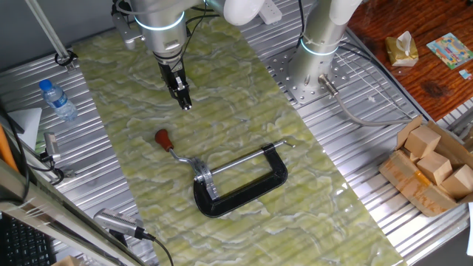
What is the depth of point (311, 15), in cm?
100.2
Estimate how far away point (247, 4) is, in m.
0.616
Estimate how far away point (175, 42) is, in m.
0.723
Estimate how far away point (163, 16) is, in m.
0.649
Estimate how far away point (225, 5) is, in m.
0.613
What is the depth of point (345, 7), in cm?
89.9
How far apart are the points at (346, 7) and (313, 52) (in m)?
0.196
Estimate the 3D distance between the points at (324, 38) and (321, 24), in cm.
5.3
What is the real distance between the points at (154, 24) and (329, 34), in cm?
55.5
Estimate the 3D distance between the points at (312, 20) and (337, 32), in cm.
8.2
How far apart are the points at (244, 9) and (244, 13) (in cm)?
0.9
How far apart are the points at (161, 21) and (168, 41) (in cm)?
5.8
